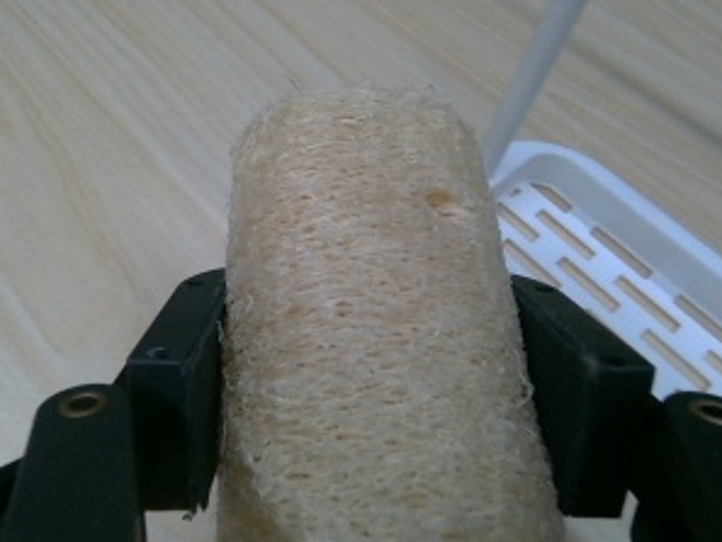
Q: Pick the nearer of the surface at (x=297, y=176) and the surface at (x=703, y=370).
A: surface at (x=297, y=176)
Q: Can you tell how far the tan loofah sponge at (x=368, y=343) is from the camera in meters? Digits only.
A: 0.06
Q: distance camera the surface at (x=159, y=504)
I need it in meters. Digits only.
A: 0.07
